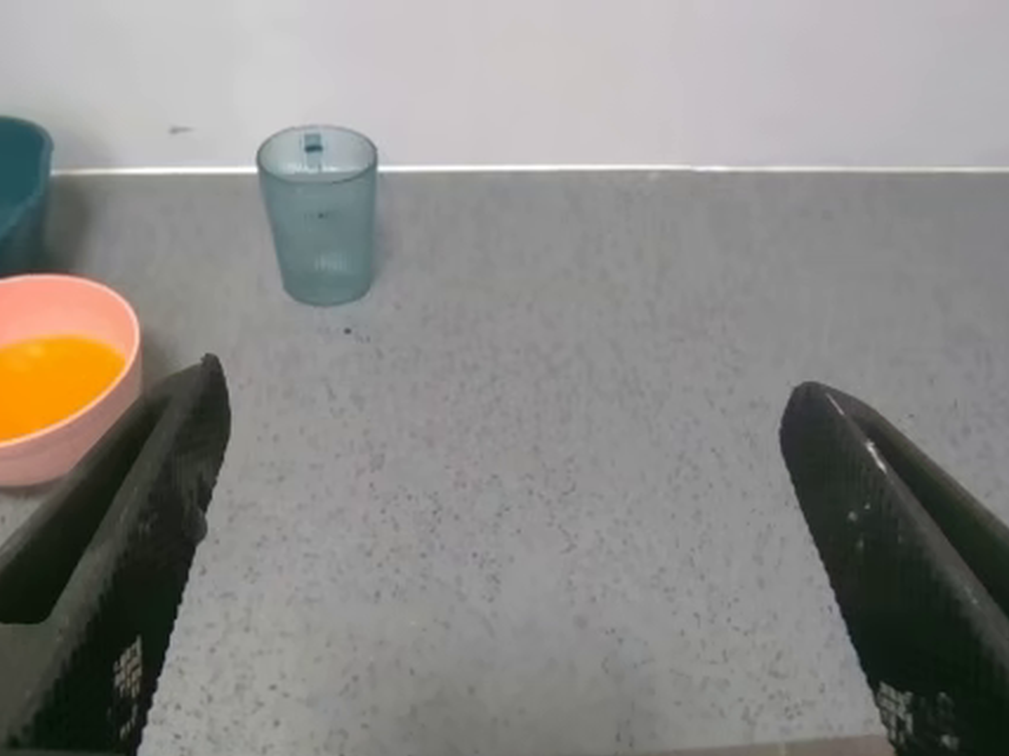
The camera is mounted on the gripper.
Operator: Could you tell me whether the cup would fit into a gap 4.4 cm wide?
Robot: no
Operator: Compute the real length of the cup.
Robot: ~13.1 cm
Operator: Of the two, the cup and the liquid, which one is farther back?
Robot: the cup
